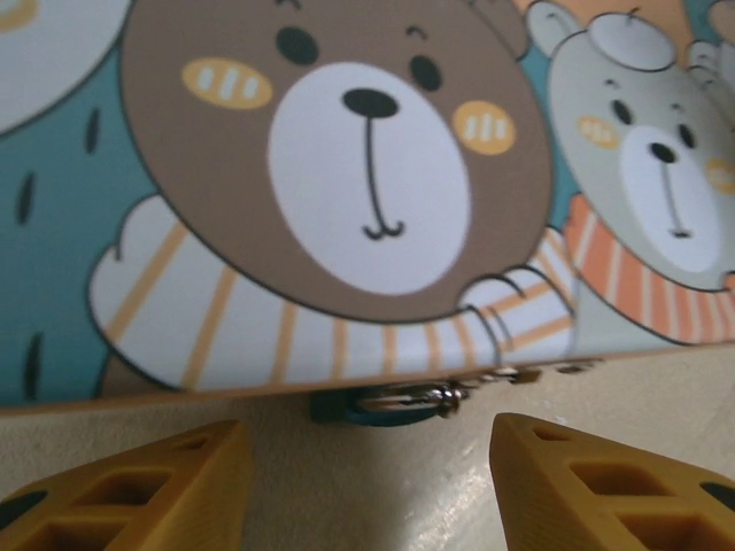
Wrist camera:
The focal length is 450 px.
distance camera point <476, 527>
116mm
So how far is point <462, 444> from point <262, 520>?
55mm
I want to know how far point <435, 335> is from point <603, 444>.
53mm
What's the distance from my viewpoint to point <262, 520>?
98mm
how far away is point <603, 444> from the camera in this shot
75mm
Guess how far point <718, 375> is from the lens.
167mm
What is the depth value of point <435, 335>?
42mm
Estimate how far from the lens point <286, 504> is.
101mm
